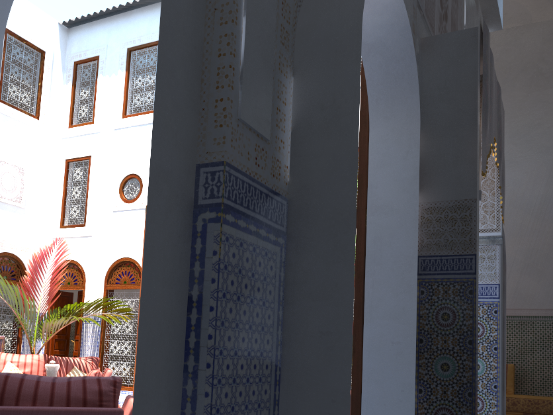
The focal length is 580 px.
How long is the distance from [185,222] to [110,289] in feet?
21.2

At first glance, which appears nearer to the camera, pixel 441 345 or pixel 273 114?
pixel 273 114

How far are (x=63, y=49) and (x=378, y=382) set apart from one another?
796 cm

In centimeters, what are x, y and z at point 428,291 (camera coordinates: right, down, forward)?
(71, 39, 270)

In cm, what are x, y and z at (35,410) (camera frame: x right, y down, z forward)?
(-96, 80, 221)

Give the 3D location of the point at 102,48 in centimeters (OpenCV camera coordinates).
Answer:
(-237, -214, 827)

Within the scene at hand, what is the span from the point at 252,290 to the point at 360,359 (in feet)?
3.52

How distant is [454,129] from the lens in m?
2.85

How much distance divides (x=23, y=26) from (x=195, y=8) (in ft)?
25.0

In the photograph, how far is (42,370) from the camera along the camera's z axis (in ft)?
19.6

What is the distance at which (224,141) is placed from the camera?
122 cm

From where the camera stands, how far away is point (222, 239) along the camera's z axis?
1175 mm

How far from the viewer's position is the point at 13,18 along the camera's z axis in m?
7.82

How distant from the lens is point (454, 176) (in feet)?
9.15

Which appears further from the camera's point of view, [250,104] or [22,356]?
[22,356]

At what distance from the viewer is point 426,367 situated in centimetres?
262

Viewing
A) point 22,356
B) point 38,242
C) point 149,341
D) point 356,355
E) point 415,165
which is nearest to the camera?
point 149,341

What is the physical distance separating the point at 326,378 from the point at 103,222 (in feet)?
21.9

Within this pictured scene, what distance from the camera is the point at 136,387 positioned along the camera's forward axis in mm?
1005

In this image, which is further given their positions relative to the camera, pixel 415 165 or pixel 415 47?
pixel 415 47

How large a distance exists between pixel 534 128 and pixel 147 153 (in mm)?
4966

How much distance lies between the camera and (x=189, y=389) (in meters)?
1.12

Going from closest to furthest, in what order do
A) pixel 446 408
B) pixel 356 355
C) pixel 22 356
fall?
pixel 356 355 < pixel 446 408 < pixel 22 356
